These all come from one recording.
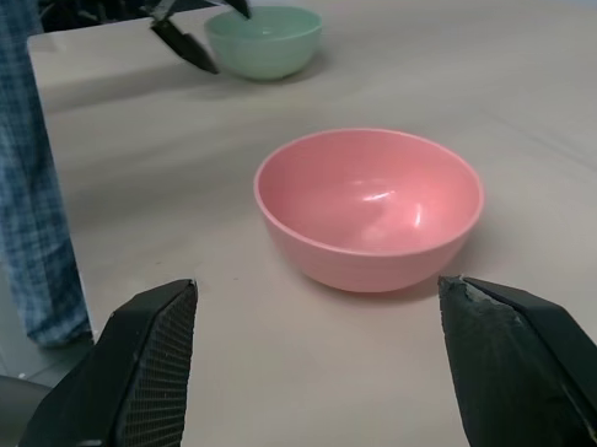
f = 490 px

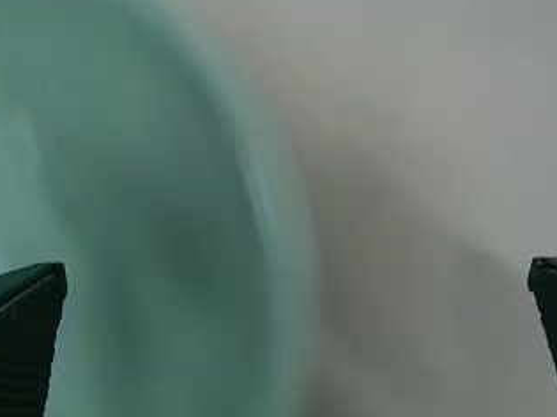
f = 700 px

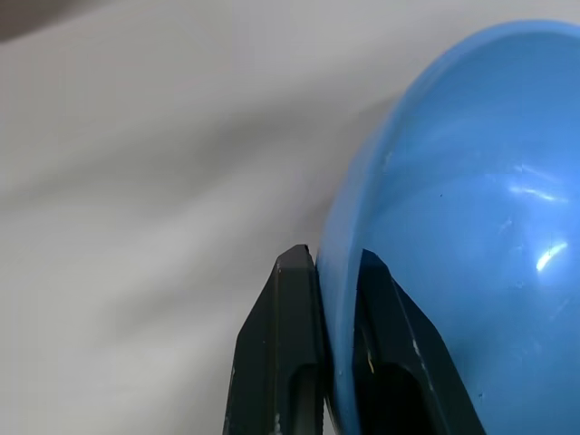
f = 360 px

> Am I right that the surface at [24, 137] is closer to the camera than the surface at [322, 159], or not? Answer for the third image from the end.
no
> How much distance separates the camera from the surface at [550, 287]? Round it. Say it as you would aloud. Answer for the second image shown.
ten centimetres
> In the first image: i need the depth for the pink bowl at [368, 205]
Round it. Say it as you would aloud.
thirty-four centimetres
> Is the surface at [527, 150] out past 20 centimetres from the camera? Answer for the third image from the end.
yes
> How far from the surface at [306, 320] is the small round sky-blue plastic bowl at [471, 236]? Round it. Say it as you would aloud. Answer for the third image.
nine centimetres
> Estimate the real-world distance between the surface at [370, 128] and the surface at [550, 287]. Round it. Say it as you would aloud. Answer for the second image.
six centimetres
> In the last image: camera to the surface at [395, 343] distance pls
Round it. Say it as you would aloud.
six centimetres
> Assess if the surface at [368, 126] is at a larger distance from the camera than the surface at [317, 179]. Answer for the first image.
yes
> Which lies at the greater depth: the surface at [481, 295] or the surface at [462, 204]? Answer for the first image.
the surface at [462, 204]
